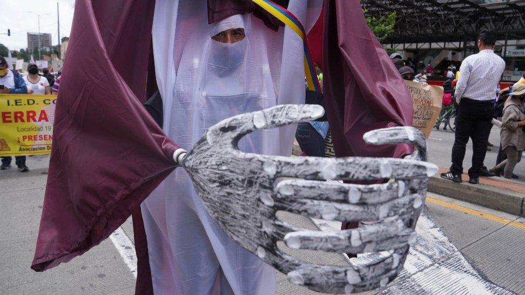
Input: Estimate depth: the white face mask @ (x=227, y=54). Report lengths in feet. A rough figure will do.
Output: approx. 7 feet
